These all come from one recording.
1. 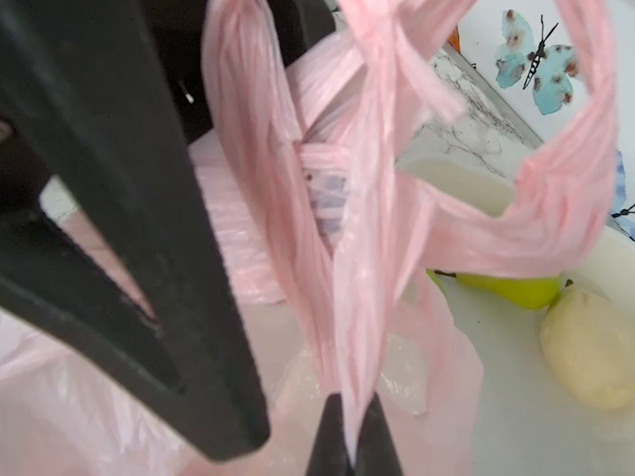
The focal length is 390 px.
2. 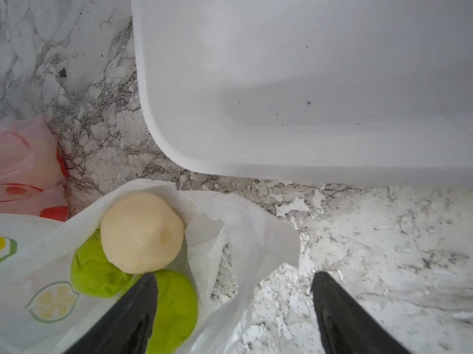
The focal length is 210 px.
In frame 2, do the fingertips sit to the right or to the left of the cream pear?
Right.
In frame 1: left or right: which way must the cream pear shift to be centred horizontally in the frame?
Left.
